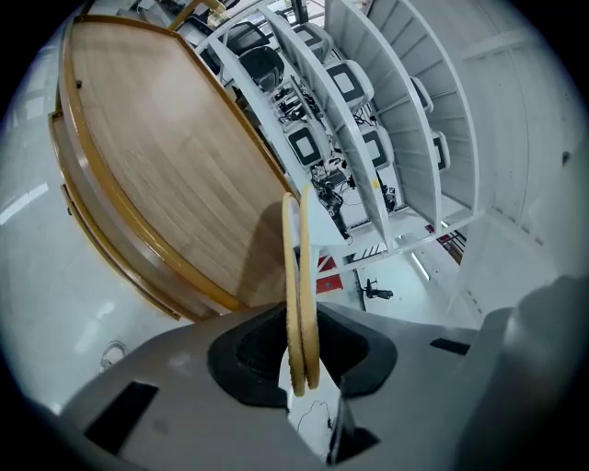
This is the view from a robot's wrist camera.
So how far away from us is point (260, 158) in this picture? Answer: 26.6 centimeters.
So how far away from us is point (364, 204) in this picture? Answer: 129.2 centimeters.
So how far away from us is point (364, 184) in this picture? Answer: 98.3 centimeters.
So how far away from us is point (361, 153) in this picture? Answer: 64.5 centimeters.
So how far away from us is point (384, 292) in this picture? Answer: 382.7 centimeters.
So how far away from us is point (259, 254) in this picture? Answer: 17.1 centimeters.
